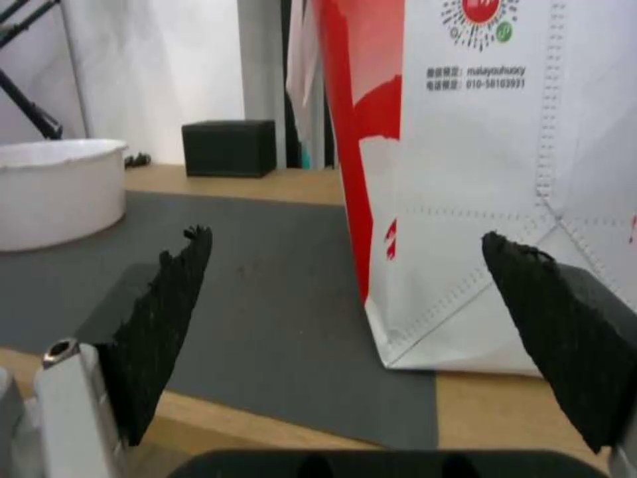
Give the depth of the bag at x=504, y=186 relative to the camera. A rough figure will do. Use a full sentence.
The distance from the camera to the bag at x=504, y=186 is 22 cm.

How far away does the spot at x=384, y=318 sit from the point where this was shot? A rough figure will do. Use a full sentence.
From the viewpoint of this photo, the spot at x=384, y=318 is 26 cm away.

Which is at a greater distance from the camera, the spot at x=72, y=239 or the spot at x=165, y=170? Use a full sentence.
Of the spot at x=72, y=239 and the spot at x=165, y=170, the more distant from the viewpoint is the spot at x=165, y=170.

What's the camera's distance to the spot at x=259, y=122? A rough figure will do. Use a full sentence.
The depth of the spot at x=259, y=122 is 80 cm.

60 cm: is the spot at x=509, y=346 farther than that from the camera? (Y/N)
N

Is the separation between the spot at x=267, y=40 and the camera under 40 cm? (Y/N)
N

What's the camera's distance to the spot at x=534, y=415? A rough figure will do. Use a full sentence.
Judging by eye, the spot at x=534, y=415 is 22 cm from the camera.

